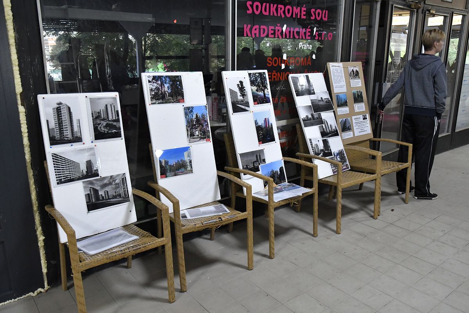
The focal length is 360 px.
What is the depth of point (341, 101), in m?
3.726
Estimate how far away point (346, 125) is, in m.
3.739
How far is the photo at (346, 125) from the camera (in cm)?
374.2
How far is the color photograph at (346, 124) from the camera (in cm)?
374.2
